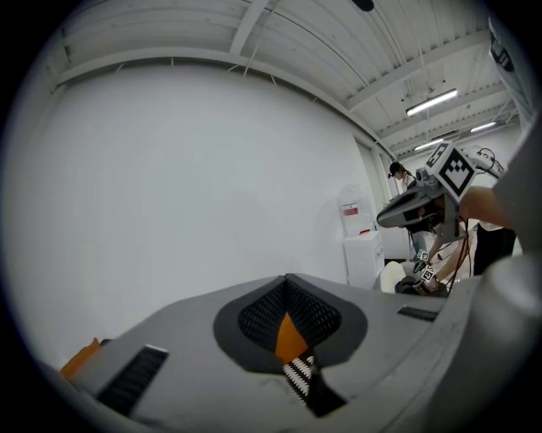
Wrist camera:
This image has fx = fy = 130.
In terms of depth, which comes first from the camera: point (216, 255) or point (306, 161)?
Point (216, 255)
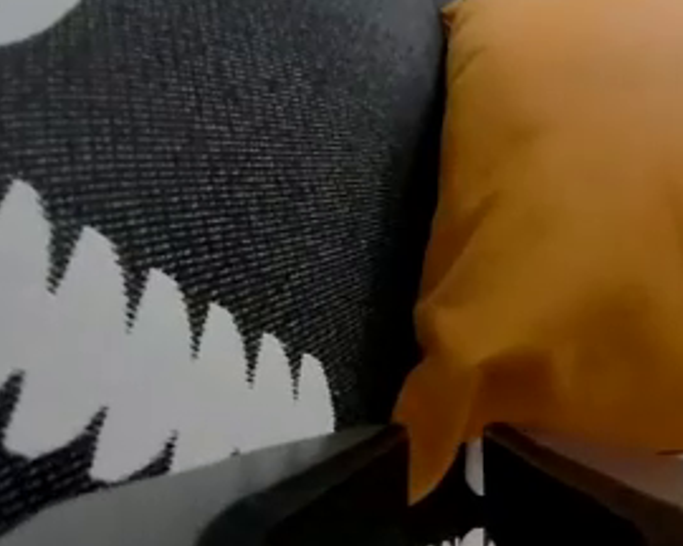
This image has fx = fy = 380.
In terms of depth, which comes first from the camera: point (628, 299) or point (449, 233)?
Point (628, 299)
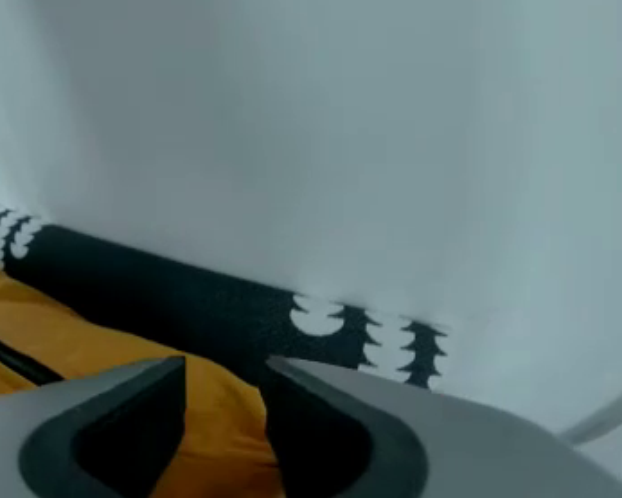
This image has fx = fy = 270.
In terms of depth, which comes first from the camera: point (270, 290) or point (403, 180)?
Point (403, 180)
